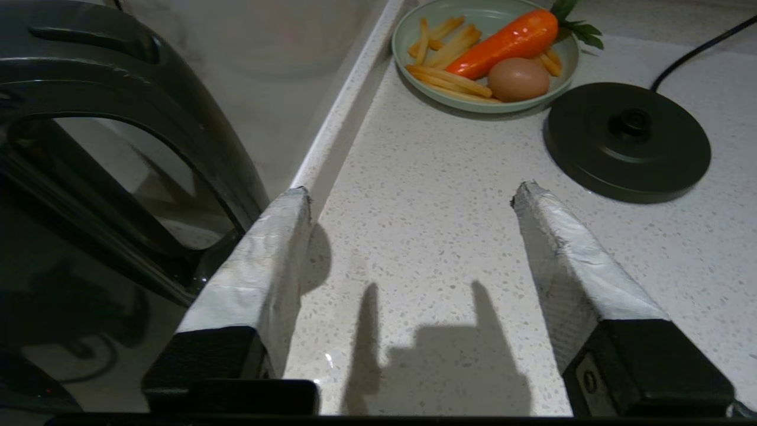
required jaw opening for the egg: 40 millimeters
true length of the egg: 57 millimeters
